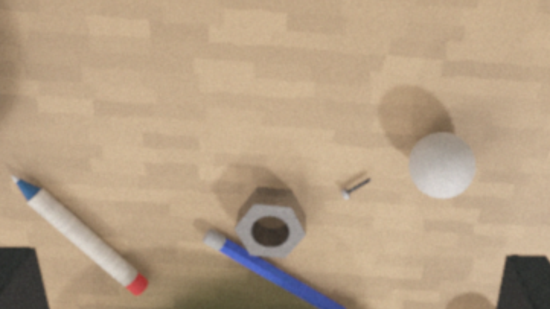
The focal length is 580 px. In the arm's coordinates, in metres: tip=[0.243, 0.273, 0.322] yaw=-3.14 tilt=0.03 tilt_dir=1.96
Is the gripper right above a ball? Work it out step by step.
Ball: pixel (442, 165)
Going straight down, the gripper lands at: (299, 7)
Error right in the image ≈ 0.080 m
Error up in the image ≈ -0.077 m
Image right, in the arm's axes = (cos(yaw), sin(yaw)) = (cos(-3.14), sin(-3.14)) = (-1.000, -0.002)
Image up, in the arm's axes = (-sin(yaw), cos(yaw)) = (0.002, -1.000)
Move = error right * image right + error up * image up = 0.080 * (-1.000, -0.002) + (-0.077) * (0.002, -1.000) = (-0.080, 0.077) m
New position = tip + move = (0.243, 0.273) + (-0.080, 0.077) = (0.163, 0.350) m
Length of the move = sqrt((-0.080)^2 + 0.077^2) = 0.111 m
Lined up (within 0.02 m)? 0.111 >= 0.02, so no
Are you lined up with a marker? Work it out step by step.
Marker: pixel (83, 236)
Going straight down, the gripper lands at: (299, 7)
Error right in the image ≈ -0.138 m
Error up in the image ≈ -0.148 m
Image right, in the arm's axes = (cos(yaw), sin(yaw)) = (cos(-3.14), sin(-3.14)) = (-1.000, -0.002)
Image up, in the arm's axes = (-sin(yaw), cos(yaw)) = (0.002, -1.000)
Move = error right * image right + error up * image up = -0.138 * (-1.000, -0.002) + (-0.148) * (0.002, -1.000) = (0.138, 0.148) m
New position = tip + move = (0.243, 0.273) + (0.138, 0.148) = (0.381, 0.421) m
Length of the move = sqrt(0.138^2 + 0.148^2) = 0.202 m
Lined up (within 0.02 m)? 0.202 >= 0.02, so no
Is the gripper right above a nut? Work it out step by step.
Nut: pixel (271, 236)
Going straight down, the gripper lands at: (299, 7)
Error right in the image ≈ -0.017 m
Error up in the image ≈ -0.147 m
Image right, in the arm's axes = (cos(yaw), sin(yaw)) = (cos(-3.14), sin(-3.14)) = (-1.000, -0.002)
Image up, in the arm's axes = (-sin(yaw), cos(yaw)) = (0.002, -1.000)
Move = error right * image right + error up * image up = -0.017 * (-1.000, -0.002) + (-0.147) * (0.002, -1.000) = (0.017, 0.147) m
New position = tip + move = (0.243, 0.273) + (0.017, 0.147) = (0.260, 0.420) m
Length of the move = sqrt(0.017^2 + 0.147^2) = 0.148 m
Lined up (within 0.02 m)? 0.148 >= 0.02, so no
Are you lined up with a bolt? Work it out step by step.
Bolt: pixel (352, 189)
Going straight down, the gripper lands at: (299, 7)
Error right in the image ≈ 0.033 m
Error up in the image ≈ -0.113 m
Image right, in the arm's axes = (cos(yaw), sin(yaw)) = (cos(-3.14), sin(-3.14)) = (-1.000, -0.002)
Image up, in the arm's axes = (-sin(yaw), cos(yaw)) = (0.002, -1.000)
Move = error right * image right + error up * image up = 0.033 * (-1.000, -0.002) + (-0.113) * (0.002, -1.000) = (-0.033, 0.113) m
New position = tip + move = (0.243, 0.273) + (-0.033, 0.113) = (0.210, 0.386) m
Length of the move = sqrt((-0.033)^2 + 0.113^2) = 0.118 m
Lined up (within 0.02 m)? 0.118 >= 0.02, so no
